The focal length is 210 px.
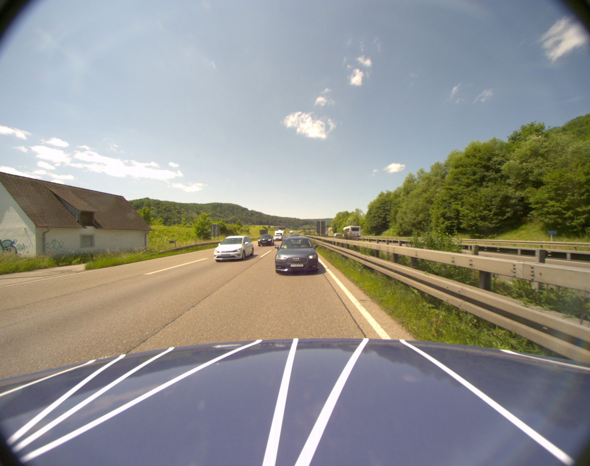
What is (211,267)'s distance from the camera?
1105 cm

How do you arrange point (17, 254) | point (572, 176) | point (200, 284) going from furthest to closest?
point (572, 176)
point (17, 254)
point (200, 284)

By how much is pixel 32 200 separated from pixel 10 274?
7176 mm

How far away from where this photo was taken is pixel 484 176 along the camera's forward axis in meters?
27.7

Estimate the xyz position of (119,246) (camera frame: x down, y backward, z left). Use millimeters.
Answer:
(1198, -21677, 18452)

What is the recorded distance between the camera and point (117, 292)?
21.9 ft

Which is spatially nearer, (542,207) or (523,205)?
(542,207)

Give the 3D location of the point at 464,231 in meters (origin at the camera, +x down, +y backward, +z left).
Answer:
(-0.58, -31.39, -25.52)

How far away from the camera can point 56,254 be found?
16362 mm

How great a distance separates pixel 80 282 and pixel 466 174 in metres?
41.4

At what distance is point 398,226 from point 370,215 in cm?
1864

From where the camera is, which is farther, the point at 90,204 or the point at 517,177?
the point at 517,177

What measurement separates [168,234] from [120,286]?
3338 cm

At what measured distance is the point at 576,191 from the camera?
17482 millimetres

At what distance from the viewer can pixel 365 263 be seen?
6.58 m

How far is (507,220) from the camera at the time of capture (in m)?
25.3

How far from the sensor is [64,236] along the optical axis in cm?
1697

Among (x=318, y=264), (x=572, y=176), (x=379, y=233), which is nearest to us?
(x=318, y=264)

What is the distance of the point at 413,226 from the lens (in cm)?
4089

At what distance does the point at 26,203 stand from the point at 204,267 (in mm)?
16495

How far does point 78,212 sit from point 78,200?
2405mm

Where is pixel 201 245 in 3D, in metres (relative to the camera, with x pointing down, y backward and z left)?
(1.25, -25.26, 11.55)

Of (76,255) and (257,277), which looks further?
(76,255)
